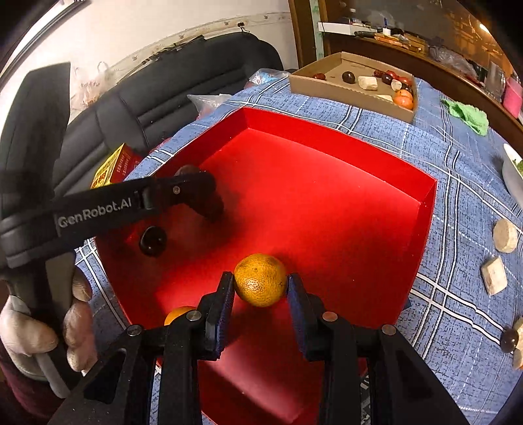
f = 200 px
If a laser pointer held at the dark round fruit at (x=153, y=241) put its dot on the orange at (x=260, y=276), in which direction across the image was it shining, left or right?
Right

If the image were flipped left-to-right, on which side of the dark round fruit at (x=153, y=241) would the orange at (x=260, y=276) be, right or left?
Left

